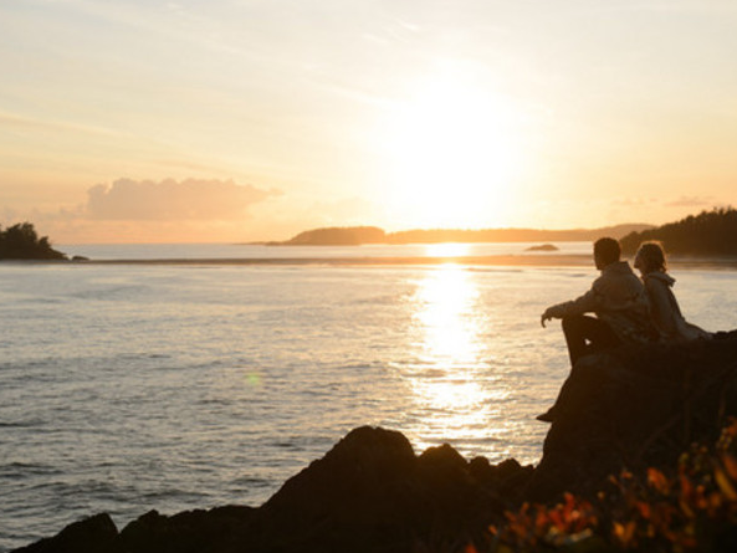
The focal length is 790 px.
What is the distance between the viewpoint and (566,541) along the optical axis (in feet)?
15.9

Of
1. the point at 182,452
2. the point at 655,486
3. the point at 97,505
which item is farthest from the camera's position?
the point at 182,452

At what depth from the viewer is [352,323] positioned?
4553 centimetres

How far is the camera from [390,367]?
30.2 metres

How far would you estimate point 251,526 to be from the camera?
9560mm

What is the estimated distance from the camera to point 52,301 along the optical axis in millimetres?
65231

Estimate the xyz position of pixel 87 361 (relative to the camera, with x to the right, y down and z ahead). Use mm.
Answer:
(-11529, 3472, 32090)

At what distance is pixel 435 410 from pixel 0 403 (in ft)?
42.4

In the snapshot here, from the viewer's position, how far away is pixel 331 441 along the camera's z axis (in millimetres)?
18727

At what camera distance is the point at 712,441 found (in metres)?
8.50

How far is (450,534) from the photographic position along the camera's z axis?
8889mm

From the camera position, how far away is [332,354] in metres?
33.4

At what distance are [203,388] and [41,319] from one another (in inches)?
1086

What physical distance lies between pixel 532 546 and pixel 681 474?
104cm

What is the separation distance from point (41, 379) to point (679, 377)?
77.0 feet

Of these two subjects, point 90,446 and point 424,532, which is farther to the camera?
point 90,446

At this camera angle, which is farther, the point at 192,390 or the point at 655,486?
the point at 192,390

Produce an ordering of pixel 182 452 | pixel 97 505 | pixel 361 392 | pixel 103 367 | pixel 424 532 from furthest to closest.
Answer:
pixel 103 367, pixel 361 392, pixel 182 452, pixel 97 505, pixel 424 532

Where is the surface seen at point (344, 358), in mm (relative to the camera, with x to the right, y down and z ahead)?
(-976, 3372, 32347)

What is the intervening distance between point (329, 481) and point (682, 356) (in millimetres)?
4774

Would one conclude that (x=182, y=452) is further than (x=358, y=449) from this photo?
Yes

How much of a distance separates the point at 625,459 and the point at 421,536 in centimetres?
240

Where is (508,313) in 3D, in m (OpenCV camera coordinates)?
(9.14, 2.43, 51.53)
